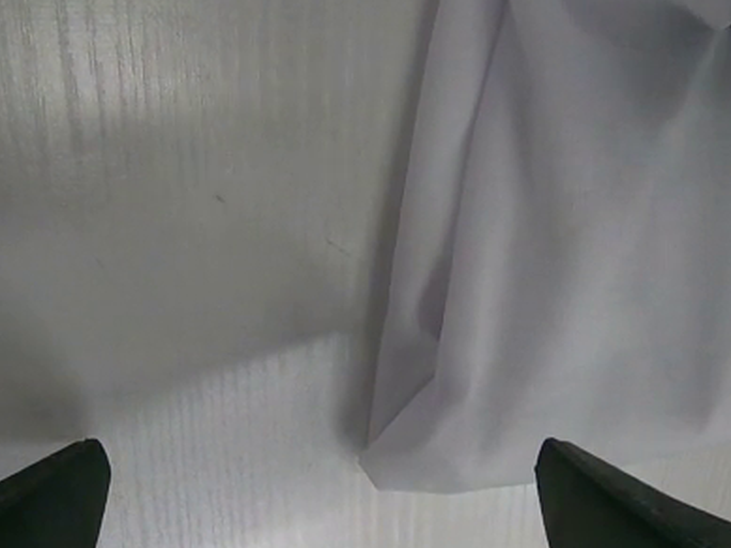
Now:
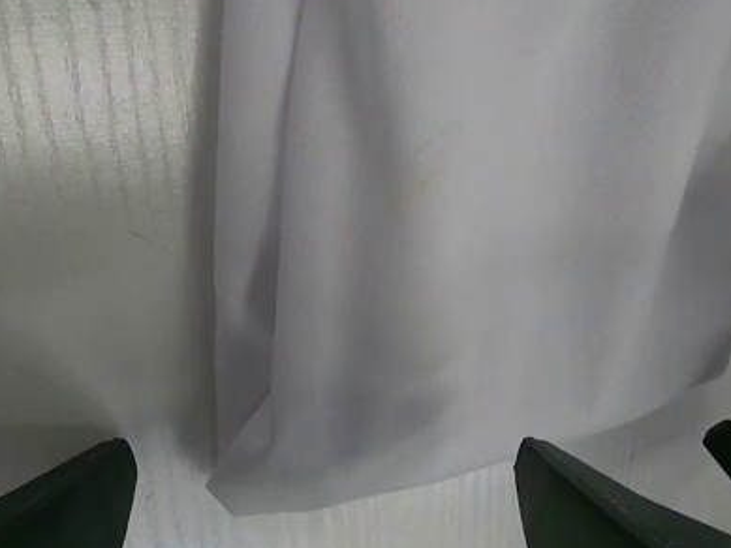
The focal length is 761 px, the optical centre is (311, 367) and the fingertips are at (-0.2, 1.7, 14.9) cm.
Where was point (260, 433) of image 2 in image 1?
[418, 421]
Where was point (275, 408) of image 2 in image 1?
[435, 400]
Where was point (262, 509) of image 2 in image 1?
[405, 487]
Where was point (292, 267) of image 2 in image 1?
[460, 282]
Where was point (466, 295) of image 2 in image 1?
[607, 317]
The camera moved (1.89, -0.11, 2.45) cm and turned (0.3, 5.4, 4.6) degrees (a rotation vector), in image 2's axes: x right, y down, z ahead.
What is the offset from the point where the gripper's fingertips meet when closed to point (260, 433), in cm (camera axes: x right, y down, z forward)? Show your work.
Match in image 1: (418, 421)
Lens distortion: small
Without the rotation = (418, 421) rotated by (-0.3, -5.4, -4.6) degrees = (350, 419)
Disparity in x = 350 - 260 = 90 px
Pixels from centre = 350 - 311 = 39 px
Depth = (focal length * move right - pixels from centre * move ahead) / disparity = (761 * 1.89 - 39 * 2.45) / 90 = (1438.29 - 95.55) / 90 = 1342.74 / 90 = 14.9 cm
Right of the camera = (x - centre x) * depth / focal length = (260 - 311) * 14.9 / 761 = -1.0 cm
Down from the camera = (y - centre y) * depth / focal length = (433 - 367) * 14.9 / 761 = 1.3 cm
From the fingertips = (right, down, depth) - fingertips = (-1.0, 1.3, 14.9) - (-0.2, 1.7, 14.9) = (-0.8, -0.4, 0.0) cm
Between the fingers? yes
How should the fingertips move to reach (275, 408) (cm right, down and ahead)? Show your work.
Match in image 1: (435, 400)
Lens distortion: small
Without the rotation = (435, 400) rotated by (-0.3, -5.4, -4.6) degrees = (365, 397)
Disparity in x = 365 - 275 = 90 px
Pixels from centre = 365 - 311 = 54 px
Depth = (focal length * move right - pixels from centre * move ahead) / disparity = (761 * 1.89 - 54 * 2.45) / 90 = (1438.29 - 132.3) / 90 = 1305.99 / 90 = 14.5 cm
Right of the camera = (x - centre x) * depth / focal length = (275 - 311) * 14.5 / 761 = -0.7 cm
Down from the camera = (y - centre y) * depth / focal length = (408 - 367) * 14.5 / 761 = 0.8 cm
From the fingertips = (right, down, depth) - fingertips = (-0.7, 0.8, 14.5) - (-0.2, 1.7, 14.9) = (-0.5, -0.9, -0.4) cm
Between the fingers? maybe
